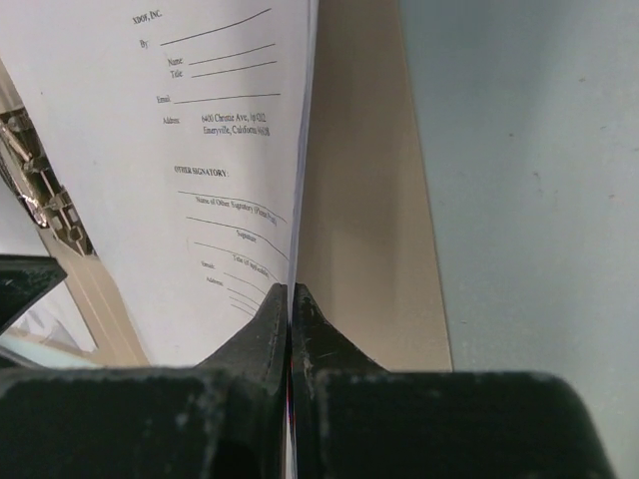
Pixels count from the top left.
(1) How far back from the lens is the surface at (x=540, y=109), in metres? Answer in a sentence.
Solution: The surface at (x=540, y=109) has a depth from the camera of 0.123 m.
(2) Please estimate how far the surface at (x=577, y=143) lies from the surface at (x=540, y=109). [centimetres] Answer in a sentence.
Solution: The actual distance between the surface at (x=577, y=143) and the surface at (x=540, y=109) is close to 1.4 cm.
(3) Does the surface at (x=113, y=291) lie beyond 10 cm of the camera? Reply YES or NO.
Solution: YES
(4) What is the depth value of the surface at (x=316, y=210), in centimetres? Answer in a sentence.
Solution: From the viewpoint of this photo, the surface at (x=316, y=210) is 17.3 cm away.
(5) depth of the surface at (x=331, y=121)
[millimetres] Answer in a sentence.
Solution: The surface at (x=331, y=121) has a depth from the camera of 151 mm.
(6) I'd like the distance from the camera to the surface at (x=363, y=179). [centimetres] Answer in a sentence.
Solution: The surface at (x=363, y=179) appears at a camera distance of 15.7 cm.
